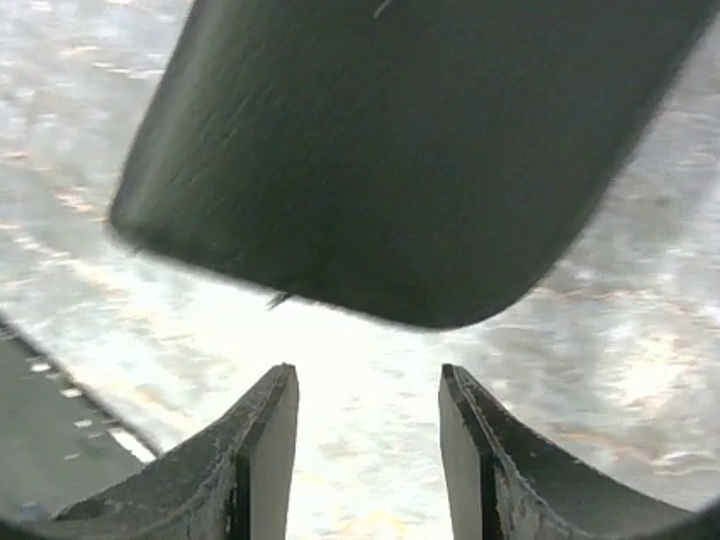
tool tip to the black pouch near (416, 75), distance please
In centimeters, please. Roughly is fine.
7 cm.
